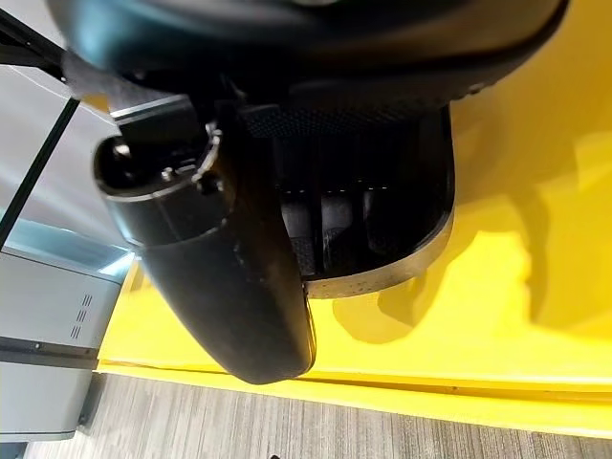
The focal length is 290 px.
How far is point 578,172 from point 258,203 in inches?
6.49

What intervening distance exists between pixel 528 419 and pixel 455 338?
4.0 centimetres

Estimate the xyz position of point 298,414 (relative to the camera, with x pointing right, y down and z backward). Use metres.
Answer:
(-0.019, 0.504, -0.819)

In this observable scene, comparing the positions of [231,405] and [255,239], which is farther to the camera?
[231,405]

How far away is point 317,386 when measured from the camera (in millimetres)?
184

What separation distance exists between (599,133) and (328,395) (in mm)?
201

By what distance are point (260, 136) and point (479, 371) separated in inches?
5.60

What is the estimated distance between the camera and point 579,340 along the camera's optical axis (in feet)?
0.374

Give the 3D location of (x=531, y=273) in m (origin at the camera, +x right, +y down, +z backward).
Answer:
(0.106, 0.017, -0.134)

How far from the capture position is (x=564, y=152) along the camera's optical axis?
0.146 m

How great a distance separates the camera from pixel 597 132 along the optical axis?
0.457 feet

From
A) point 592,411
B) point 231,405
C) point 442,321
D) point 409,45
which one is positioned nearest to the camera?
point 409,45

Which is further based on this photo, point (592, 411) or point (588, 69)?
point (588, 69)

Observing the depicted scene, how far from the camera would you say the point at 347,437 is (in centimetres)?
73.9

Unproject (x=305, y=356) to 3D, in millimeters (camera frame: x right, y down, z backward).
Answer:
(0, 34, -82)

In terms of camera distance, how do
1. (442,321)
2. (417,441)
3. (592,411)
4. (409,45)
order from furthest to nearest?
(417,441) > (442,321) > (592,411) > (409,45)

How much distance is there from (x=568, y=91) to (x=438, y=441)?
0.713 metres

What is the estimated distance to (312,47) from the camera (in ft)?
0.137

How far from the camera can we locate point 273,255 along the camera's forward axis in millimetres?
63

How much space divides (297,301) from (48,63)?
2.127 ft

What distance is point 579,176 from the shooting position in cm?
13.8

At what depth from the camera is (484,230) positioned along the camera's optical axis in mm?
156
